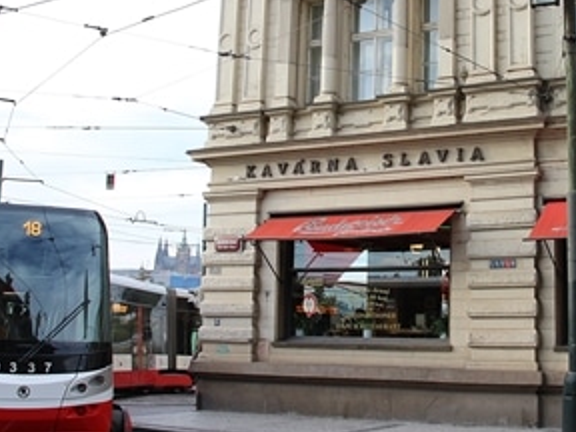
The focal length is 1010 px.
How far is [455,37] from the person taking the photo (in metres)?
20.4

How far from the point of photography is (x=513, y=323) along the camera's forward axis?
18730mm

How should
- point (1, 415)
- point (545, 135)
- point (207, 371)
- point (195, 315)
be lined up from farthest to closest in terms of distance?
point (195, 315), point (207, 371), point (545, 135), point (1, 415)

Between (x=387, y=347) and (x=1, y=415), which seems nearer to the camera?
(x=1, y=415)

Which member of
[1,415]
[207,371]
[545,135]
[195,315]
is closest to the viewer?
[1,415]

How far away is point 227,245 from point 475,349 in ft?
21.1

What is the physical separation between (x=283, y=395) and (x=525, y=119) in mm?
7736

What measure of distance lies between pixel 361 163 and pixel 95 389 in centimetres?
883

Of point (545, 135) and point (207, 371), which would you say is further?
point (207, 371)

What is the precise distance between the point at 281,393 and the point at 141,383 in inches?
324

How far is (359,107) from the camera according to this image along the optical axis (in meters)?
21.7

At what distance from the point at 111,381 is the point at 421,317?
7.84m

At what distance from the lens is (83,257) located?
14.9 metres

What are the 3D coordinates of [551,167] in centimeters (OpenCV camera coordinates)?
(503, -92, 1888)

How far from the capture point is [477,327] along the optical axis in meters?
19.2

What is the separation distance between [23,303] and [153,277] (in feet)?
161

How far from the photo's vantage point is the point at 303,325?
22151mm

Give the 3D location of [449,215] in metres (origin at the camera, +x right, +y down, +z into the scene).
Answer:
(3.12, -0.01, 19.40)

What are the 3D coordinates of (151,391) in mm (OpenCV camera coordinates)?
(-3851, 4960, 29759)

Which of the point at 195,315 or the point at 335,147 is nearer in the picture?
the point at 335,147

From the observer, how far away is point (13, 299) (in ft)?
47.0

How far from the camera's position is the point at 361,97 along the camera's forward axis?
73.3ft

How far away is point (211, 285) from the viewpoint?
23.1 meters
